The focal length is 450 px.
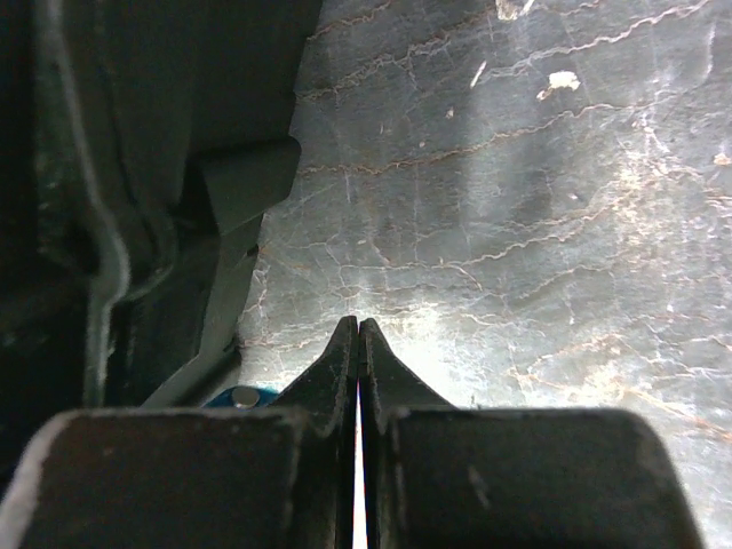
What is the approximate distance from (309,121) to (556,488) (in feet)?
0.478

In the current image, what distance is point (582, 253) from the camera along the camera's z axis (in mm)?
138

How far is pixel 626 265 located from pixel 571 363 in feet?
0.125

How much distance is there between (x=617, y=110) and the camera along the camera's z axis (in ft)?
0.399

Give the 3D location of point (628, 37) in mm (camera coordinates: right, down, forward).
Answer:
(69, -62, 115)

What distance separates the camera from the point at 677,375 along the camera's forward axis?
141mm

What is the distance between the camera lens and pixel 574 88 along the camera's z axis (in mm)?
123

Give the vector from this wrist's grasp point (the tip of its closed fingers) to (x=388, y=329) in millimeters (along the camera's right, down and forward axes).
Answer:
(12, 3, 26)

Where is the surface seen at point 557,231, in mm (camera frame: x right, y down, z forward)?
(60, -14, 139)

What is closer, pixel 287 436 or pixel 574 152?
pixel 287 436

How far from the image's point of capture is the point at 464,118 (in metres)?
0.137

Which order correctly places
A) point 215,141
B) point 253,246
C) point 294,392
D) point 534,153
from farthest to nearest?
point 253,246, point 534,153, point 215,141, point 294,392

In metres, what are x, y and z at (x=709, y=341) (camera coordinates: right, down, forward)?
(0.105, 0.020, 0.134)

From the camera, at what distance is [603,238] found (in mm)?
135

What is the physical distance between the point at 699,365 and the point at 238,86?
158mm

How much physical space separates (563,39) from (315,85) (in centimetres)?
7.6

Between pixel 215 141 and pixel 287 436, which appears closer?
pixel 287 436

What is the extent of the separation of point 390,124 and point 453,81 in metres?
0.023

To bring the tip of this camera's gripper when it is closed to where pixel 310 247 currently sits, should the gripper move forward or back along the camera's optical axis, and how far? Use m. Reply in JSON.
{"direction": "forward", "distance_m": 0.025}

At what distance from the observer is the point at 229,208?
119 mm

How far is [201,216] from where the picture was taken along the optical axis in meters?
0.110

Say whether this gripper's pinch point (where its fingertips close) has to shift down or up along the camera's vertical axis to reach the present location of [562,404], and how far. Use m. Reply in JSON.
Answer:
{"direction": "down", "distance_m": 0.028}

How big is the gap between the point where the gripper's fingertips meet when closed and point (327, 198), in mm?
49

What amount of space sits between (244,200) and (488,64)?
0.081 meters

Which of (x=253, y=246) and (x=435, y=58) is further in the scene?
(x=253, y=246)

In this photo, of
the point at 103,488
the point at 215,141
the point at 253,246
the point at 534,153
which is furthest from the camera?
the point at 253,246

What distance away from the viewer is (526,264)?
5.76 inches
